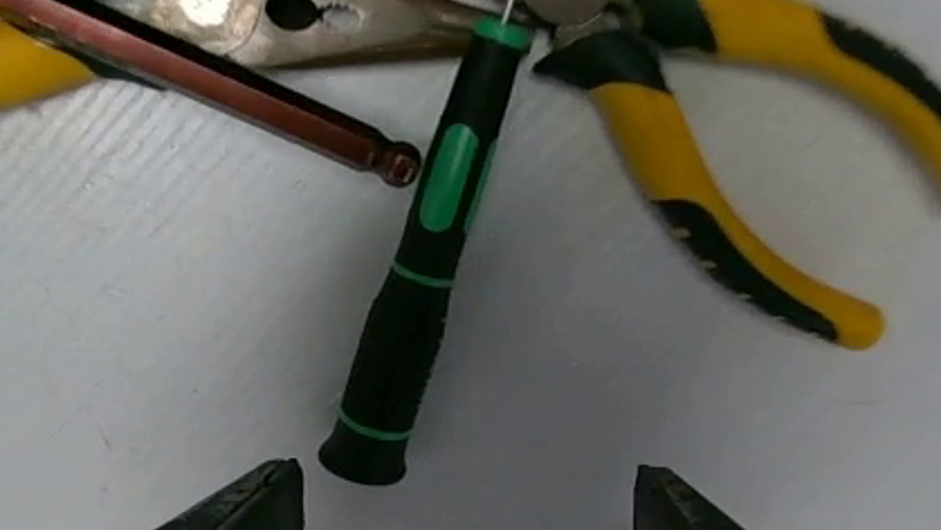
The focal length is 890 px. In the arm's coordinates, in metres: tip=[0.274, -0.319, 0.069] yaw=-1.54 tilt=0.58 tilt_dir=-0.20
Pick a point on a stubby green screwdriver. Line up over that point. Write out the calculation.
Stubby green screwdriver: pixel (400, 344)
Going straight down, the gripper lands at: (437, 384)
Offset right in the picture ≈ -0.009 m
Offset up in the picture ≈ 0.014 m
Picture right, in the arm's axes = (cos(yaw), sin(yaw)) = (cos(-1.54), sin(-1.54)) = (0.031, -1.000)
Picture up, in the arm's axes = (-sin(yaw), cos(yaw)) = (1.000, 0.031)
Move = offset right × picture right + offset up × picture up = -0.009 × (0.031, -1.000) + 0.014 × (1.000, 0.031) = (0.014, 0.009) m
Goal = tip + move = (0.274, -0.319) + (0.014, 0.009) = (0.288, -0.310) m
Length of the move = √(0.014² + 0.009²) = 0.017 m
Lined up before the move (within 0.02 m)? 0.017 < 0.02, so yes
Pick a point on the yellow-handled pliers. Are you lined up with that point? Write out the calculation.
Yellow-handled pliers: pixel (614, 5)
Going straight down, the gripper lands at: (437, 384)
Offset right in the picture ≈ 0.034 m
Offset up in the picture ≈ 0.079 m
Picture right, in the arm's axes = (cos(yaw), sin(yaw)) = (cos(-1.54), sin(-1.54)) = (0.031, -1.000)
Picture up, in the arm's axes = (-sin(yaw), cos(yaw)) = (1.000, 0.031)
Move = offset right × picture right + offset up × picture up = 0.034 × (0.031, -1.000) + 0.079 × (1.000, 0.031) = (0.080, -0.032) m
Goal = tip + move = (0.274, -0.319) + (0.080, -0.032) = (0.354, -0.351) m
Length of the move = √(0.080² + (-0.032)²) = 0.086 m
Lined up (within 0.02 m)? 0.086 ≥ 0.02, so no
